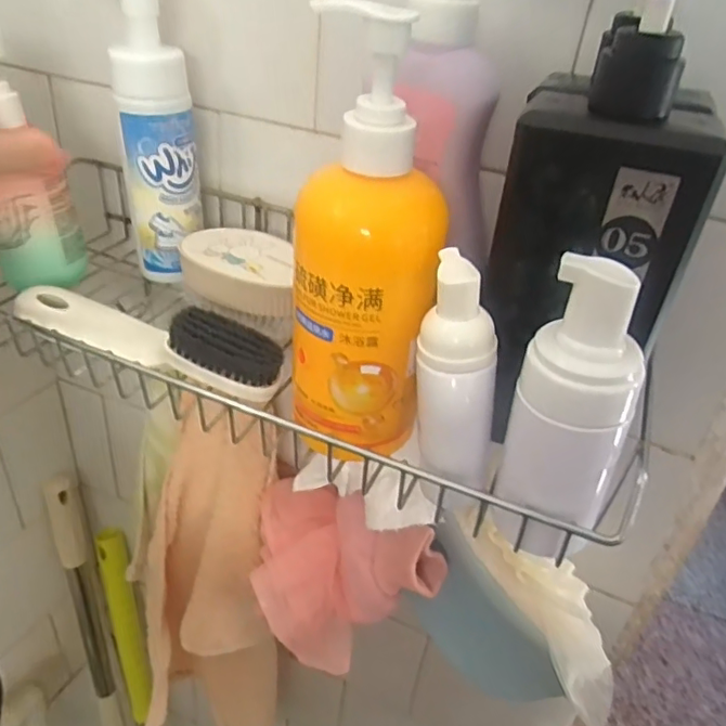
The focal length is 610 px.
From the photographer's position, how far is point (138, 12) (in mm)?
355

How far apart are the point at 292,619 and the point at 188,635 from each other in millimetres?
138

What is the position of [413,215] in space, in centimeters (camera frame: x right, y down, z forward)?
(2.1, -6.2, 25.6)

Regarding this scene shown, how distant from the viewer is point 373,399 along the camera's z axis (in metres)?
0.289

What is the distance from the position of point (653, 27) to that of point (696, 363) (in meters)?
0.213

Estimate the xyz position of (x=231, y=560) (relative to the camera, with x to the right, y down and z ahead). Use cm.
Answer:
(-11.2, 16.9, 51.8)

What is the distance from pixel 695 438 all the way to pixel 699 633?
2.121 meters

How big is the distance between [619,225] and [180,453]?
0.388 metres

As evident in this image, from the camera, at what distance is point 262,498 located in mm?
504

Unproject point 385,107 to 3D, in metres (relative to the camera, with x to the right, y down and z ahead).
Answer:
(0.009, -0.100, 0.239)

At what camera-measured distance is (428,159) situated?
0.306 m

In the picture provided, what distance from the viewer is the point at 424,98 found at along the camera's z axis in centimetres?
29.0

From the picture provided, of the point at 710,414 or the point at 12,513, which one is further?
the point at 12,513

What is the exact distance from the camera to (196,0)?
0.387m

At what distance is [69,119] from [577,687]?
0.552 m

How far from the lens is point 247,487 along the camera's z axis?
1.643ft

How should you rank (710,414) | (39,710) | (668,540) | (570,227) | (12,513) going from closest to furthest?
(570,227) < (710,414) < (668,540) < (12,513) < (39,710)

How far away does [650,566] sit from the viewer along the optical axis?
460 millimetres

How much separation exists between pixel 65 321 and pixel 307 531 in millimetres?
232

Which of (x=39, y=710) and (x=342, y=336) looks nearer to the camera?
(x=342, y=336)

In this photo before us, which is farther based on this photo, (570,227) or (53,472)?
(53,472)

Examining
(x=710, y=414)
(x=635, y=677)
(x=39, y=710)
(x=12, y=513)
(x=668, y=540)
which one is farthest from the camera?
(x=635, y=677)

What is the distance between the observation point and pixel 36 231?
388mm
